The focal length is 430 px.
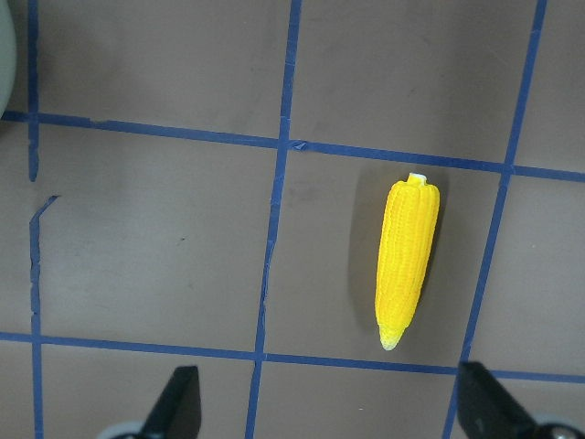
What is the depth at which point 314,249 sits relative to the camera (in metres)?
0.456

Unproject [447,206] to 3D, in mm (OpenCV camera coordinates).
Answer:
(162, -14, 451)

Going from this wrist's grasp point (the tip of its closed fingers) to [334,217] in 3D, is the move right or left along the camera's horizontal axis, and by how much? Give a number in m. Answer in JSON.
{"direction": "right", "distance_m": 0.030}

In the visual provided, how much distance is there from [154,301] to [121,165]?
0.489 feet

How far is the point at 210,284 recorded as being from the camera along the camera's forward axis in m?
0.460

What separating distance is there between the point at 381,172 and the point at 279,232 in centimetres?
12.4

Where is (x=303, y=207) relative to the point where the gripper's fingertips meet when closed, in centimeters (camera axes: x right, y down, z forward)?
(-0.2, -7.1, 28.5)

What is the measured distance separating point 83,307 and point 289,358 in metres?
0.232

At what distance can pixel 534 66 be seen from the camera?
423 mm

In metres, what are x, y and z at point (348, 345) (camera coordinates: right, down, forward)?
(0.062, 0.143, 0.483)

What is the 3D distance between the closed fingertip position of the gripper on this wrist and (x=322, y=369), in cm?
34.9

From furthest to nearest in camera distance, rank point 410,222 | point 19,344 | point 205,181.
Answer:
point 19,344 → point 205,181 → point 410,222

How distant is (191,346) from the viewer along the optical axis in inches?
18.71

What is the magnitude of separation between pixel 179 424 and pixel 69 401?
454 mm

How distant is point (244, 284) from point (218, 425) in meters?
0.179

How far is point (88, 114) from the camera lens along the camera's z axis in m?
0.415

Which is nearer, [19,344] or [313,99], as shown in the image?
[313,99]

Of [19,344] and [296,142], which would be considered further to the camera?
[19,344]

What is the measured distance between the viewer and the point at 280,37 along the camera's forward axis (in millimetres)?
407

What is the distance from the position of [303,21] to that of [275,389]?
1.297 feet

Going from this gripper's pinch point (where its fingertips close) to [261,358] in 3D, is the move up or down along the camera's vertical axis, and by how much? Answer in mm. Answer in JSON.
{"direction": "down", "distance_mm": 100}

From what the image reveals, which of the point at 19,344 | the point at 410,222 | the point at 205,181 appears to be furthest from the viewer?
the point at 19,344

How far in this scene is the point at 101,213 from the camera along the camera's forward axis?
437mm

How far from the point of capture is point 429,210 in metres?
0.408

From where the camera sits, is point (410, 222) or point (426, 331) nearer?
point (410, 222)

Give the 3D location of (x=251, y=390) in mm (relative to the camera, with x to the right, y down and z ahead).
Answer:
(-49, 198, 491)

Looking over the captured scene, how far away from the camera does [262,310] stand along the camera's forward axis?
1.540ft
